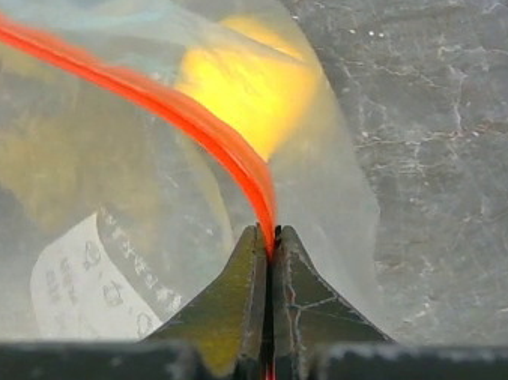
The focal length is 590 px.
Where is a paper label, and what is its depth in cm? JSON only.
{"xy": [83, 299], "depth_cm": 37.6}
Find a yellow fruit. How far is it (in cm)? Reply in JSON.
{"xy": [256, 90], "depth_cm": 39.6}
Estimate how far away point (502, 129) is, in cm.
41.7
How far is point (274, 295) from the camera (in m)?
0.103
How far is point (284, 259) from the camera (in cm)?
11.9
